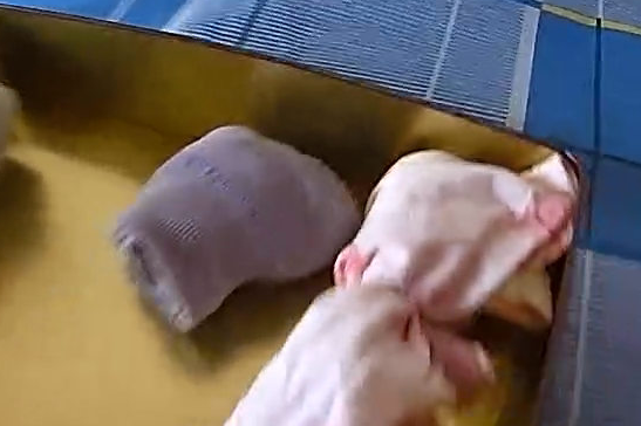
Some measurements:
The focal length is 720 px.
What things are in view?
Bundled fabric items, a golden box, a patterned cloth
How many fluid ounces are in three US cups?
Three US cups equal 24 US fluid ounces.
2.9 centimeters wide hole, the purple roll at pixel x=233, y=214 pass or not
nope
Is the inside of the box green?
No, it's golden yellow
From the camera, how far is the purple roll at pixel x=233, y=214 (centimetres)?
about 22.8 centimeters
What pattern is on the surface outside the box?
Blue checks and fine stripes
